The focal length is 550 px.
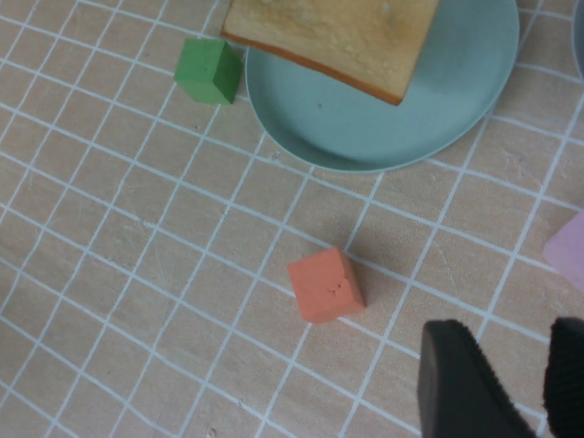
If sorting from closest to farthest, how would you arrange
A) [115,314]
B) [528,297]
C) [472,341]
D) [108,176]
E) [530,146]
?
1. [472,341]
2. [528,297]
3. [530,146]
4. [115,314]
5. [108,176]

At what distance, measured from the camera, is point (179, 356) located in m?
0.383

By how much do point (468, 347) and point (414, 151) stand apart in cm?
28.4

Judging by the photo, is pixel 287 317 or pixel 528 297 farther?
pixel 287 317

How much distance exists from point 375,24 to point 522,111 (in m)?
0.110

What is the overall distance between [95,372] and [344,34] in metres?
0.291

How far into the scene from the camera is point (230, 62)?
418mm

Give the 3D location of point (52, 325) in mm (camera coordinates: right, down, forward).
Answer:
(-185, 82, 424)

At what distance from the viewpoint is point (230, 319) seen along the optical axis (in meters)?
0.379

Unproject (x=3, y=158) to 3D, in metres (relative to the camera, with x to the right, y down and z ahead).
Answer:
(-0.257, -0.054, 0.492)

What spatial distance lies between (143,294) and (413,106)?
235mm

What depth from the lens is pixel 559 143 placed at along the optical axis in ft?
1.123

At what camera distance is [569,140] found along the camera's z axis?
341 millimetres

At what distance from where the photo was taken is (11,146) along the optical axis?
19.39 inches

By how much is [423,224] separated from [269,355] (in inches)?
5.20

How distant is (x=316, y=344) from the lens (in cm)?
35.5

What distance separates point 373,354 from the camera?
34.2 cm

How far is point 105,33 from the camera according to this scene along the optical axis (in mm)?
495

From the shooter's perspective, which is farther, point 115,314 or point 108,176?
point 108,176

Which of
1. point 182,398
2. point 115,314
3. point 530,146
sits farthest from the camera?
point 115,314

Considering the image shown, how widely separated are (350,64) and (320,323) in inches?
6.45

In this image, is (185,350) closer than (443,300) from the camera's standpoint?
No

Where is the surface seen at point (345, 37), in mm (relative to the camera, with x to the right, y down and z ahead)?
(32, -109, 335)
